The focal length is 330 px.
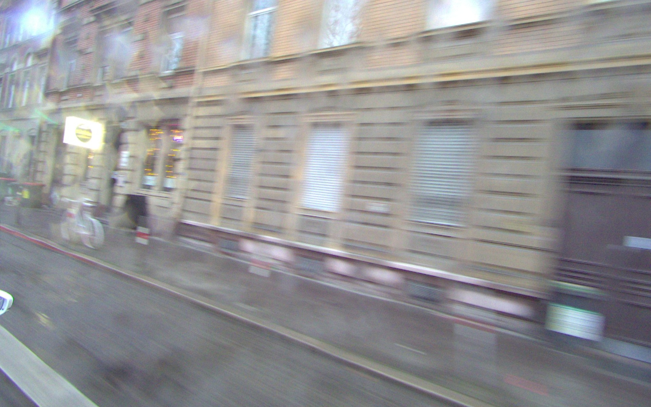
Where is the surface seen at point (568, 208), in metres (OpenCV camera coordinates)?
(3.86, -0.07, 5.35)

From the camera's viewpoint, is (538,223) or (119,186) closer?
(538,223)

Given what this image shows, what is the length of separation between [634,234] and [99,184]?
49.4 ft

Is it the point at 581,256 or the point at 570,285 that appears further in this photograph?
the point at 581,256

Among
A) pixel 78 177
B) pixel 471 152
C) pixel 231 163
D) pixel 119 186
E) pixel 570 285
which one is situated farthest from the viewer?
pixel 78 177

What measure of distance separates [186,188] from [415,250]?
685cm

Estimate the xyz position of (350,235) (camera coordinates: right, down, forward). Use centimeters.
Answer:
(50, 45, 698)

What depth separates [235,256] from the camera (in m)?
8.61

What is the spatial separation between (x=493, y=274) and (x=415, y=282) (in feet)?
4.39

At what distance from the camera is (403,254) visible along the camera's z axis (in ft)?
21.1

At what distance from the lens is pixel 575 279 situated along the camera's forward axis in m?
5.25

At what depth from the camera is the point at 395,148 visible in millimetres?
6635

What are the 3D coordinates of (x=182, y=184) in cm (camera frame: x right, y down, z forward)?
(-423, -79, 977)

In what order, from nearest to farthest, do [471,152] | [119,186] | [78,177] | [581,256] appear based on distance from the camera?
[581,256], [471,152], [119,186], [78,177]

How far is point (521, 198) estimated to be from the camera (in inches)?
215

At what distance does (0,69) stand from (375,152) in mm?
23850

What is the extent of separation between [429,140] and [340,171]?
1.99 meters

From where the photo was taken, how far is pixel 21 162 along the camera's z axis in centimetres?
1644

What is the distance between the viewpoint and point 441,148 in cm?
637

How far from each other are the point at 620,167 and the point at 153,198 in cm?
1176

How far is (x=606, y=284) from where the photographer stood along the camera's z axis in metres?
5.05

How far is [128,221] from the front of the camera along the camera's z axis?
631 centimetres

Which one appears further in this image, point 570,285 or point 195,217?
point 195,217
